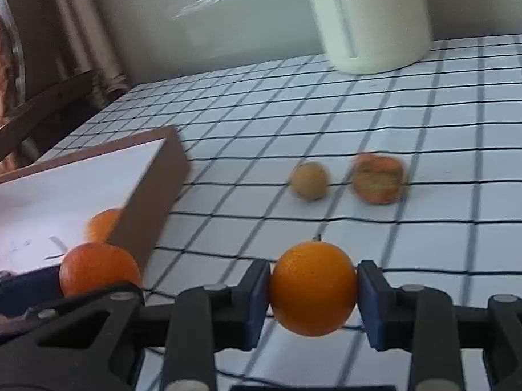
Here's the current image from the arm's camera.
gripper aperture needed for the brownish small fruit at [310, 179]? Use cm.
2.8
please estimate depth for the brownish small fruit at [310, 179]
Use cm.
29.0
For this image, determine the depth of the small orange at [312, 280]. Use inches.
5.0
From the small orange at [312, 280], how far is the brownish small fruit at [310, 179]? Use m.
0.165
